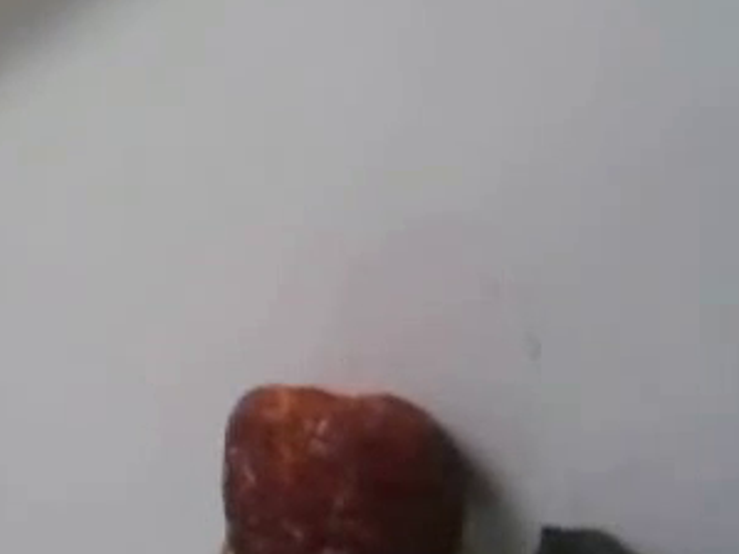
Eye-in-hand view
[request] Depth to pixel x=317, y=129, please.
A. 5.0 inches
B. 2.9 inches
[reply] A.
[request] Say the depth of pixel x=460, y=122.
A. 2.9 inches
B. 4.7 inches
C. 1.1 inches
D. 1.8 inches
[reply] B.
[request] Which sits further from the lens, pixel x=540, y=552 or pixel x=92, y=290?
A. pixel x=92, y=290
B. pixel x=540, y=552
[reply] A.
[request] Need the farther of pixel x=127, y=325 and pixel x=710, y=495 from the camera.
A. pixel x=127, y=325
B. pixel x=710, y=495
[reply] A.
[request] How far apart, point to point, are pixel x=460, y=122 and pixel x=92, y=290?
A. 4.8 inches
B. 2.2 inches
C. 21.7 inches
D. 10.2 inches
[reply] B.
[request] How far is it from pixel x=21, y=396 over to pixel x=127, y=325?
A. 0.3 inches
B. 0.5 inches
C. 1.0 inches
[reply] C.
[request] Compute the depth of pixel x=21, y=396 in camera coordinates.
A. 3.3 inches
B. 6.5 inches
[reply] B.
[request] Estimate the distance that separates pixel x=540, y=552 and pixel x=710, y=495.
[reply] 0.7 inches.
